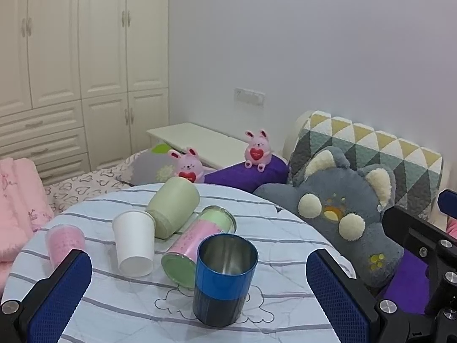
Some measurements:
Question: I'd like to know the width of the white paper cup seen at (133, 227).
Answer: 5.8 cm

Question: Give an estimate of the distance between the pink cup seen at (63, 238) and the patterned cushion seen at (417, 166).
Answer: 108.5 cm

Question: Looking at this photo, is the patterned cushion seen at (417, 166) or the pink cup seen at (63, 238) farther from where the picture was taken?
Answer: The patterned cushion

